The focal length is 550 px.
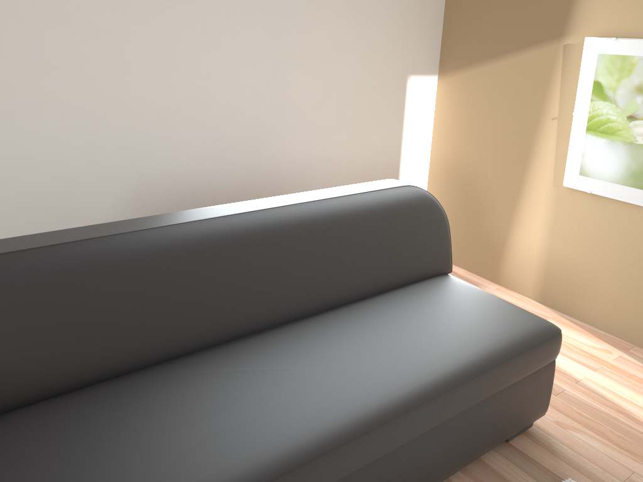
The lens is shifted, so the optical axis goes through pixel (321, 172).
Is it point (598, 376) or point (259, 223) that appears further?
point (598, 376)

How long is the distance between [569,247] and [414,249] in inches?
48.7

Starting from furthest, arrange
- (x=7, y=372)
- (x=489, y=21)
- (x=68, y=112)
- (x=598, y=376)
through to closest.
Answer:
(x=489, y=21) > (x=598, y=376) > (x=68, y=112) > (x=7, y=372)

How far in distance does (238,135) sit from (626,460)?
2223mm

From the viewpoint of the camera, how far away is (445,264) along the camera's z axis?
2524mm

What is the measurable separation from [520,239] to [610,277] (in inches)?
21.8

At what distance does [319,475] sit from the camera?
143cm

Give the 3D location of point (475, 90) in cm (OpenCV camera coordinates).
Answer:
(99, -53, 355)

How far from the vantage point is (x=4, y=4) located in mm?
2185

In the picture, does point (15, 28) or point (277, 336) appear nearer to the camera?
point (277, 336)

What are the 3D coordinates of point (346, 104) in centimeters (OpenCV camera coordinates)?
(15, -41, 335)

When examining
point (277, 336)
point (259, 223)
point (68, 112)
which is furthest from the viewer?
point (68, 112)

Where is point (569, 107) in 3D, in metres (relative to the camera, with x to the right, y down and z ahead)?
(1.37, -0.36, 3.05)

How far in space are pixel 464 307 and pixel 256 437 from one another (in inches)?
42.1

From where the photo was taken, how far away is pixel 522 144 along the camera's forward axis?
3.31 meters

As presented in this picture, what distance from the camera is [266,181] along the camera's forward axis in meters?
3.12

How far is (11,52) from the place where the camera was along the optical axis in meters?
2.24

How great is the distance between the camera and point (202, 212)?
6.73ft

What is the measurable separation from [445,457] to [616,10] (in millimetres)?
2288

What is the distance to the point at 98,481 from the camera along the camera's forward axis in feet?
4.18

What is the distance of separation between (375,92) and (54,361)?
2.43 m

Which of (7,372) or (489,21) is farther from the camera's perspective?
(489,21)

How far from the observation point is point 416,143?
3.79 m
